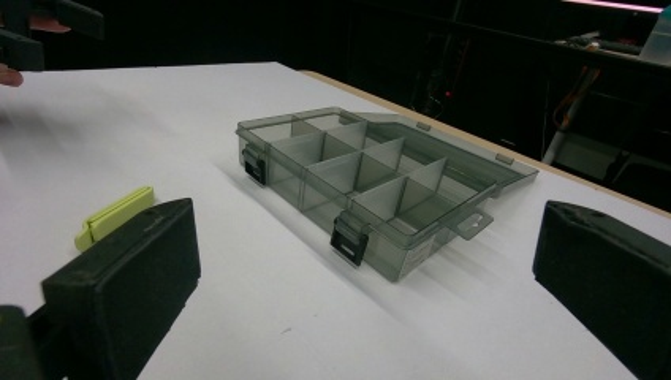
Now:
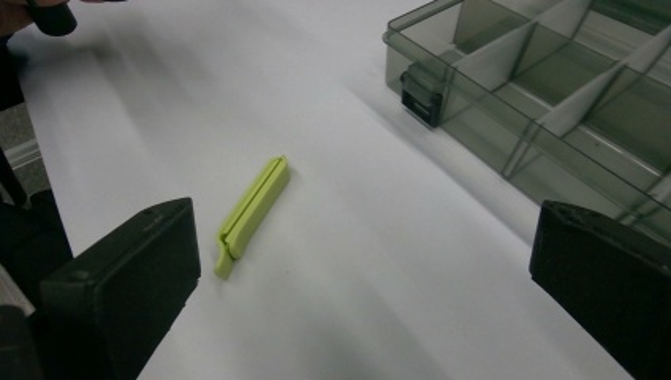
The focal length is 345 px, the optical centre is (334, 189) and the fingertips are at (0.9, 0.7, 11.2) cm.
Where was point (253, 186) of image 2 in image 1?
[121, 196]
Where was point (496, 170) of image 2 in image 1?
[296, 207]
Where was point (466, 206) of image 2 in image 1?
[272, 225]
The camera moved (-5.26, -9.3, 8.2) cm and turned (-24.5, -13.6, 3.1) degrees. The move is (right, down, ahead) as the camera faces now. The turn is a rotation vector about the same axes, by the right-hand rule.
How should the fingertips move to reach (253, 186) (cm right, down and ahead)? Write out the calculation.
Match in image 1: (121, 196)
Lens distortion: small
With the camera's turn undone = (121, 196) rotated by (24.5, 13.6, -3.1) degrees = (208, 57)
Shift in y = 57 - 186 = -129 px
Pixels from centre = 57 - 189 = -132 px
Depth = (focal length × move down - pixels from centre × move ahead) / shift = (345 × (-9.3) - (-132) × 8.2) / (-129) = (-3208.5 - (-1082.4)) / (-129) = -2126.1 / (-129) = 16.5 cm
Right of the camera = (x - centre x) × depth / focal length = (253 - 334) × 16.5 / 345 = -3.9 cm
Down from the camera = (y - centre y) × depth / focal length = (186 - 189) × 16.5 / 345 = -0.1 cm
Offset = (right, down, depth) - fingertips = (-3.9, -0.1, 16.5) - (0.9, 0.7, 11.2) = (-4.8, -0.8, 5.3) cm
Between the fingers? no
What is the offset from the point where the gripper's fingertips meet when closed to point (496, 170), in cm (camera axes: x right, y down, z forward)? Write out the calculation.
Match in image 1: (296, 207)
Lens distortion: small
With the camera's turn undone = (296, 207) rotated by (24.5, 13.6, -3.1) degrees = (377, 52)
Shift in x = 377 - 496 = -119 px
Pixels from centre = 377 - 334 = 43 px
Depth = (focal length × move right - pixels from centre × move ahead) / shift = (345 × (-5.26) - 43 × 8.2) / (-119) = (-1814.7 - 352.6) / (-119) = -2167.3 / (-119) = 18.2 cm
Right of the camera = (x - centre x) × depth / focal length = (496 - 334) × 18.2 / 345 = 8.5 cm
Down from the camera = (y - centre y) × depth / focal length = (170 - 189) × 18.2 / 345 = -1.0 cm
Offset = (right, down, depth) - fingertips = (8.5, -1.0, 18.2) - (0.9, 0.7, 11.2) = (7.6, -1.7, 7.0) cm
Between the fingers? no
